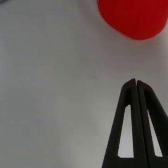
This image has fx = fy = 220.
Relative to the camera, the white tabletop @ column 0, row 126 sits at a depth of 185 mm.
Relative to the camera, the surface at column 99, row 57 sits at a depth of 167 mm.
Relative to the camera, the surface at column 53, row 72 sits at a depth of 175 mm.
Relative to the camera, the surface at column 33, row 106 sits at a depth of 179 mm.
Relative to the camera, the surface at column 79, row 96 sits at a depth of 170 mm.
